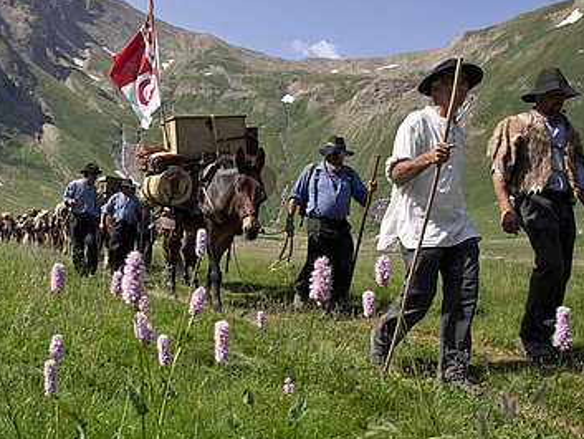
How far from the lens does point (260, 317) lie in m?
3.57

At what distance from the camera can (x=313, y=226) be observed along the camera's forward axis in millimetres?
9678

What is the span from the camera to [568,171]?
266 inches

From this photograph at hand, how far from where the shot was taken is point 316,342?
689 cm

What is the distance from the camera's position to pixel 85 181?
13.3m

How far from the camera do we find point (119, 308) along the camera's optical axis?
7.09 m

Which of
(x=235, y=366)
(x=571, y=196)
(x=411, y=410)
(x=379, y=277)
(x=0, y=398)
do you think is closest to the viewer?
(x=379, y=277)

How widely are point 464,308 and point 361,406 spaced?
1.71m

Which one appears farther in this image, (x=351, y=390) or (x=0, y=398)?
(x=351, y=390)

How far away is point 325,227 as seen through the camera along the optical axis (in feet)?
31.6

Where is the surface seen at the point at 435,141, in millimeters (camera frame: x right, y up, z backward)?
(1404, 774, -5596)

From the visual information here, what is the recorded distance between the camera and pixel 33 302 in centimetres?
627

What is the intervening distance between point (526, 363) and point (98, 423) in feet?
17.6

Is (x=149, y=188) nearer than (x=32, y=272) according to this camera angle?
No

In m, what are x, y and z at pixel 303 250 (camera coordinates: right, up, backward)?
(0.85, -2.72, -47.12)

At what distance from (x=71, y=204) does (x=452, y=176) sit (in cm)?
1031

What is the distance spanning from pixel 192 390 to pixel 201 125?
31.1 feet

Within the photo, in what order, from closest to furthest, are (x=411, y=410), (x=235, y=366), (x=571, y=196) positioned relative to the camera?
1. (x=411, y=410)
2. (x=235, y=366)
3. (x=571, y=196)

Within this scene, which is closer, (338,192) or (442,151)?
(442,151)

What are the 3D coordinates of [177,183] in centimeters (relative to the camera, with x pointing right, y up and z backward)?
(-247, 79, -1138)

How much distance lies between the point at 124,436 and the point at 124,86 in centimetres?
1324

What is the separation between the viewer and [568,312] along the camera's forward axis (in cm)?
287

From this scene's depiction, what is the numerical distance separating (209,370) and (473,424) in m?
2.29
